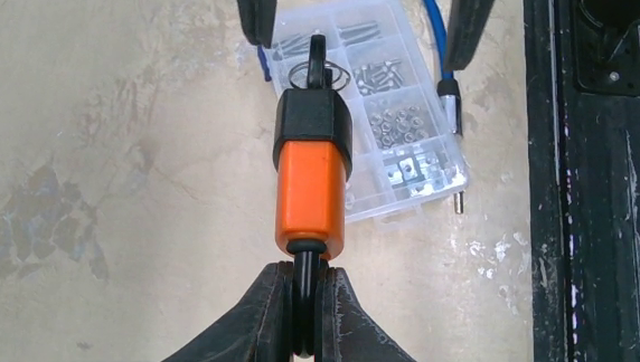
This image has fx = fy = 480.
From the viewpoint of this photo, point (598, 299) is 16.4 inches away.
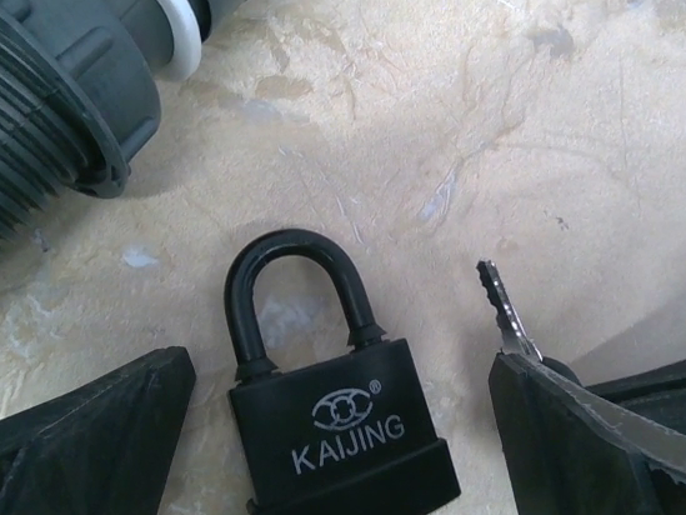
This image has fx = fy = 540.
From the viewpoint of this photo, point (93, 260) is 6.2 inches away.
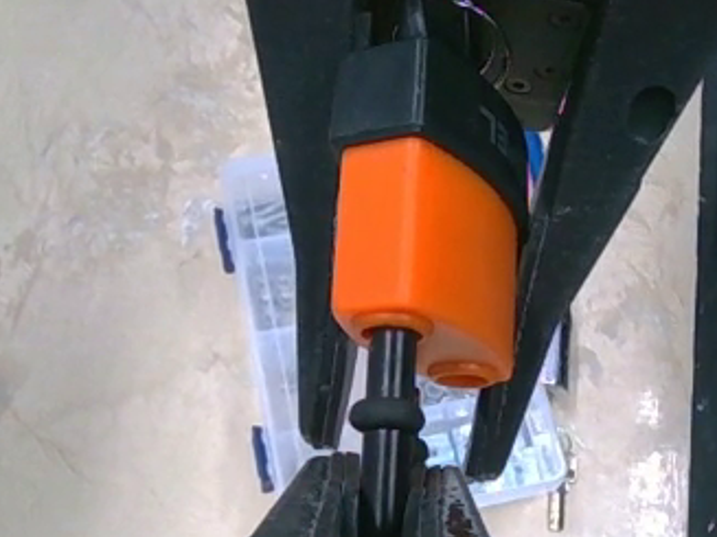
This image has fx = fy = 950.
From the viewpoint of this photo, point (229, 128) is 22.2 inches away.
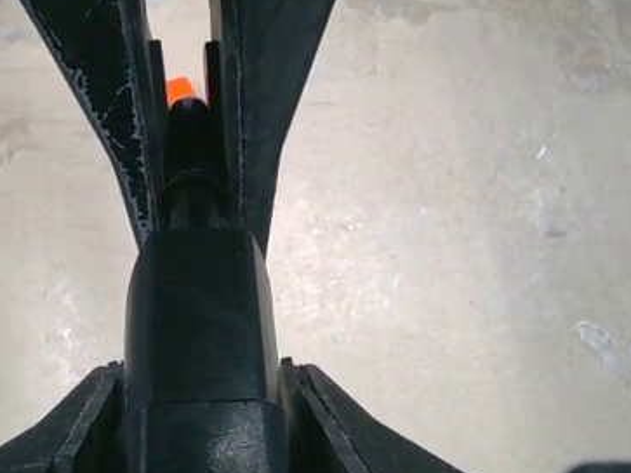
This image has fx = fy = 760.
From the viewpoint of this photo, point (522, 105) is 19.1 inches away.
